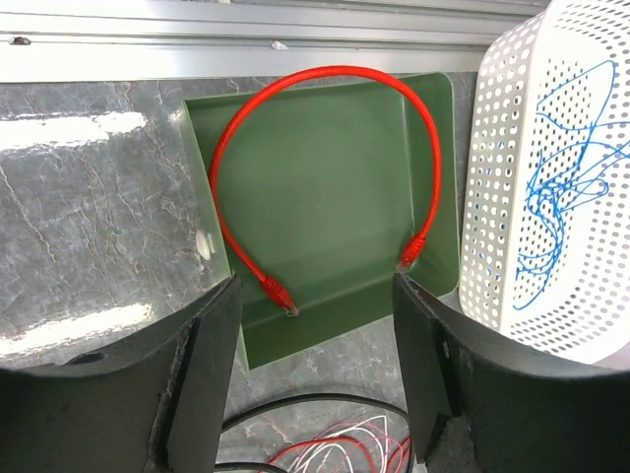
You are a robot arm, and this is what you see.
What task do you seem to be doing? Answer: I seem to be handling a red cable that lies in a green tray.
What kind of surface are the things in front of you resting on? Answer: A grey, marble-patterned surface
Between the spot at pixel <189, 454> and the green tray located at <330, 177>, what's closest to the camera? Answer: The spot at pixel <189, 454> sits closer.
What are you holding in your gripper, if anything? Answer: Nothing, the gripper is open and empty
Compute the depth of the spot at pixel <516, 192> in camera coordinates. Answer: 30.7 cm from the camera.
